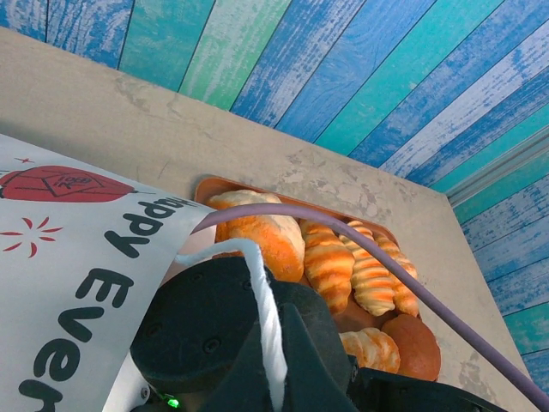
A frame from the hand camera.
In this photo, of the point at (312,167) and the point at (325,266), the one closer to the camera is the point at (325,266).
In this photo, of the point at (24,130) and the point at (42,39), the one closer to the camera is the point at (24,130).
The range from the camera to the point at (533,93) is 653mm.
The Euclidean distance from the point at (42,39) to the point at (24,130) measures 184mm.
